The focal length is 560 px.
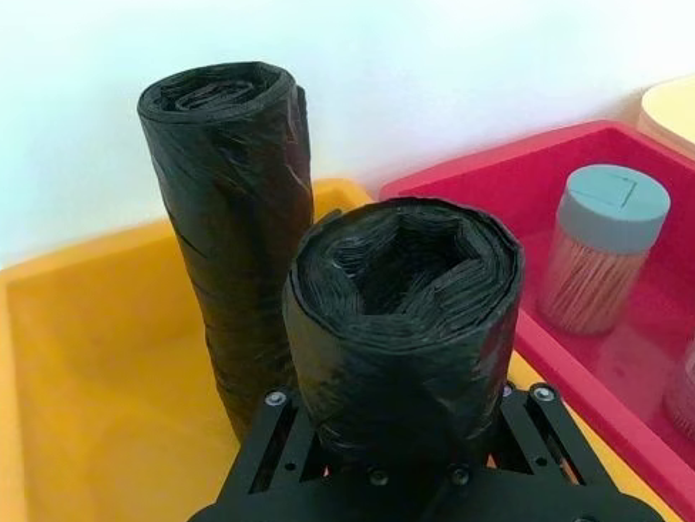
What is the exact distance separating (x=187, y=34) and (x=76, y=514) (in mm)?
193

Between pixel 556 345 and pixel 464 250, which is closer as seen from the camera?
pixel 464 250

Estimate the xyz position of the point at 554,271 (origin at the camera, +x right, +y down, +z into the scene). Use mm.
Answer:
(114, 6, 301)

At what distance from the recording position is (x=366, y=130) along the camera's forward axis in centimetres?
30.2

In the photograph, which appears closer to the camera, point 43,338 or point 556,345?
point 556,345

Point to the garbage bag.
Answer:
(403, 308)

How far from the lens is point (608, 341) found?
12.18 inches

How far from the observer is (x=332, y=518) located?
113 mm

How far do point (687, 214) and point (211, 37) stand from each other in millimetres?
281

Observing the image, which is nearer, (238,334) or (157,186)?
(238,334)

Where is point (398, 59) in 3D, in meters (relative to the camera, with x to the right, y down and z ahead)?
(0.026, -0.102, 0.288)

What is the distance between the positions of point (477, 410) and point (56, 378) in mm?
218

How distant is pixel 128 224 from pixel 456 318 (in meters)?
0.21

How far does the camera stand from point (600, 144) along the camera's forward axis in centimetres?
36.4

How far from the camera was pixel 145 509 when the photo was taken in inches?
9.35

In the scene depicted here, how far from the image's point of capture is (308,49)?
0.26 m

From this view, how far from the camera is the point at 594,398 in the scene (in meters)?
0.19

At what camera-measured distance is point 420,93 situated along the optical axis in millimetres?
306
